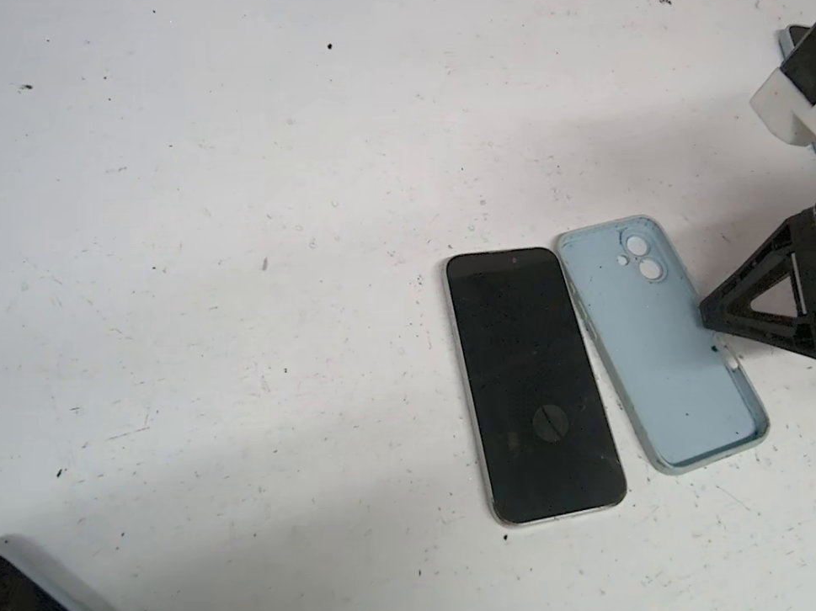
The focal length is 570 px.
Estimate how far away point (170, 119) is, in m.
0.355
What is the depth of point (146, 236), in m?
0.315
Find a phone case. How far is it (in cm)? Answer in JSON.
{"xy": [690, 397], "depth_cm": 32.4}
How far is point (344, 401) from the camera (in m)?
0.291
